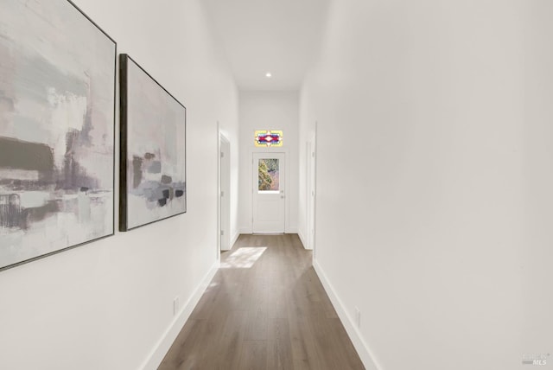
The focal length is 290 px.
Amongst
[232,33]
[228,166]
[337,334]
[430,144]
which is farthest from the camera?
[228,166]

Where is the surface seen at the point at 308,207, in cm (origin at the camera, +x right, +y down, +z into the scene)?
(59, 42, 520)

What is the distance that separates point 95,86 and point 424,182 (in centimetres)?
146

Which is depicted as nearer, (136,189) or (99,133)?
(99,133)

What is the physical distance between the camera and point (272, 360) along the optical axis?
2.02m

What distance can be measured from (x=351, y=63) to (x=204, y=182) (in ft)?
6.35

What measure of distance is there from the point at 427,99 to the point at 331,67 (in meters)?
2.14

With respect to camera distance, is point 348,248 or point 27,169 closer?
point 27,169

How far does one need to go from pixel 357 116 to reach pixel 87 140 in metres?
1.77

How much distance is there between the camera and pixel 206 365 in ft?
6.44

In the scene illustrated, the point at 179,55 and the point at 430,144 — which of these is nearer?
the point at 430,144

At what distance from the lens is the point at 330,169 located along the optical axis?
3.16 meters

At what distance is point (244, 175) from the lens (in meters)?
6.61

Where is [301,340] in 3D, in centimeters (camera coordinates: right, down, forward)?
(20, 124, 229)

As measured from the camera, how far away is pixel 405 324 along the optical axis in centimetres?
138

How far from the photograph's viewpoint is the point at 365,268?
1959 mm

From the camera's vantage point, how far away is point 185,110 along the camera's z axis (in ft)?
8.19

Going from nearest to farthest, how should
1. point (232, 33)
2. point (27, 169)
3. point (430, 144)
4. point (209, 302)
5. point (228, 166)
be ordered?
point (27, 169) → point (430, 144) → point (209, 302) → point (232, 33) → point (228, 166)

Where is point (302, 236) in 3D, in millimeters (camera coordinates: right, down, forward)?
(530, 1035, 5754)

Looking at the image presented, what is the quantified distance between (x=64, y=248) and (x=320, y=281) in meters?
3.07

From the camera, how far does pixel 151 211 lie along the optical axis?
1770mm

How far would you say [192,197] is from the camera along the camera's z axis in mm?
2746

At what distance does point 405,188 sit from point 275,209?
532 cm
